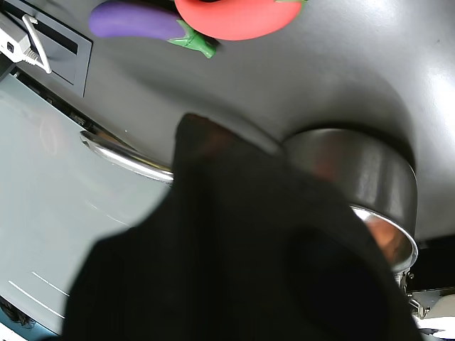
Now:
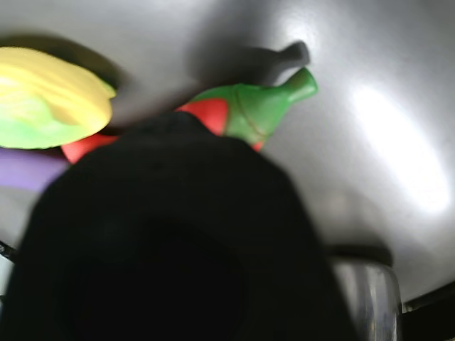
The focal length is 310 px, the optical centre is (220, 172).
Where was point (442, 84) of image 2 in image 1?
out of view
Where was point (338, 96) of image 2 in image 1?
out of view
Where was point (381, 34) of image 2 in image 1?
out of view
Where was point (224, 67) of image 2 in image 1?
out of view
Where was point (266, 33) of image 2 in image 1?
out of view
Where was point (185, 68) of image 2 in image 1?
out of view
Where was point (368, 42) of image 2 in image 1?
out of view
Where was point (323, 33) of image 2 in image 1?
out of view
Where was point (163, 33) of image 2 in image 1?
out of view
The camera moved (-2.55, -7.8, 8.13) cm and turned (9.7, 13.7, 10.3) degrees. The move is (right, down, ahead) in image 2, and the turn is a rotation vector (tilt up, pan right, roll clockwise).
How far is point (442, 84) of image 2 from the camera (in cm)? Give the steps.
In image 1: out of view, so can't triangulate
Estimated depth ≈ 11.1 cm
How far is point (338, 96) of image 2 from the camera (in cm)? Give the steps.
In image 1: out of view, so can't triangulate
Estimated depth ≈ 13.1 cm
